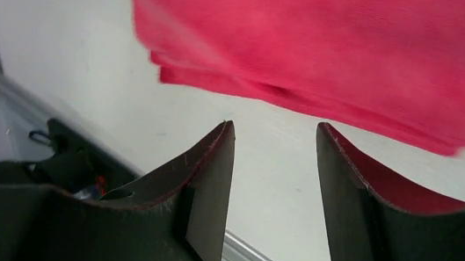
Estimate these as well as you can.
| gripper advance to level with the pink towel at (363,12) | 3.7 inches. |
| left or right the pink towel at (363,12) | Right. |
